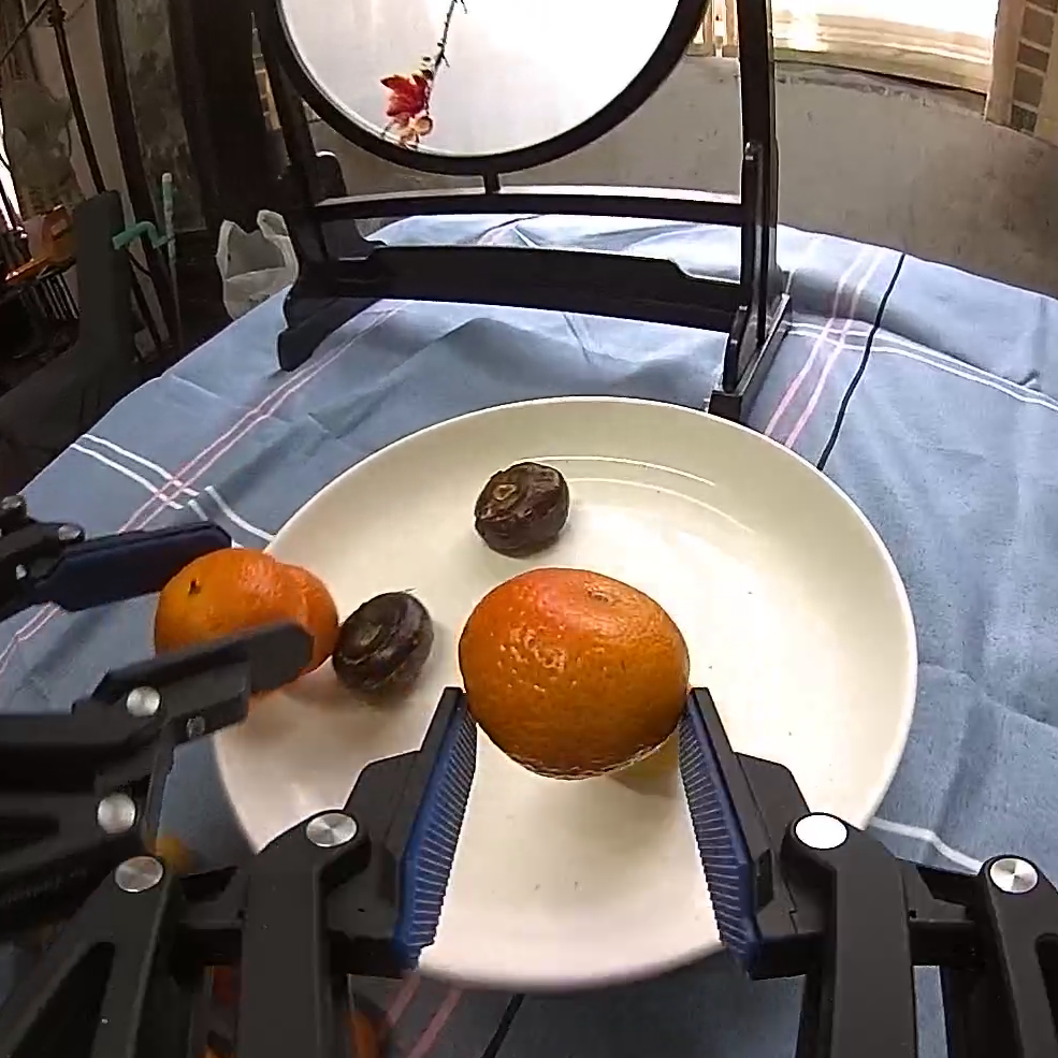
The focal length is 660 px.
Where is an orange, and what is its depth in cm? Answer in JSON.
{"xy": [571, 663], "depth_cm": 10.9}
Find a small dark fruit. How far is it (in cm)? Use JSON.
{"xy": [523, 503], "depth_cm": 27.5}
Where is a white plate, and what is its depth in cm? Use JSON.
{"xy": [577, 881], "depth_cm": 18.3}
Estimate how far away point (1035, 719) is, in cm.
20.6
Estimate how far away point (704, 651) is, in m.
0.242
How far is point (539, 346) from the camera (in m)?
0.428
